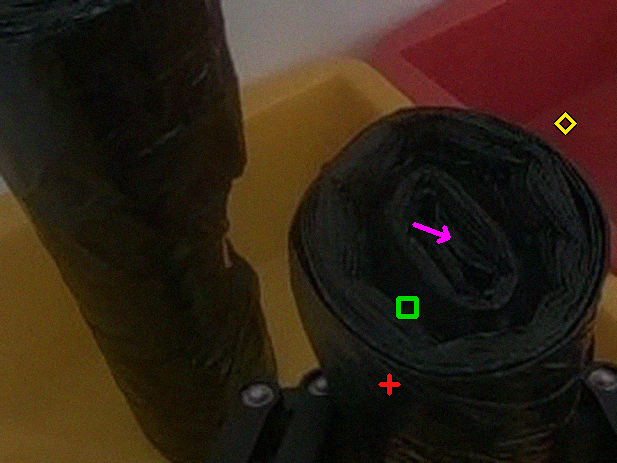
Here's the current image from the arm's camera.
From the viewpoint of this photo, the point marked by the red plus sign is 12.2 centimeters away.
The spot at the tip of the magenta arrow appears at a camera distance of 13.1 centimeters.
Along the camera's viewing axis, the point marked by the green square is 12.2 centimeters out.
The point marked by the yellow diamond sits 35.9 centimeters from the camera.
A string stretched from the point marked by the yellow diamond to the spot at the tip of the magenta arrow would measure 24.8 centimeters.
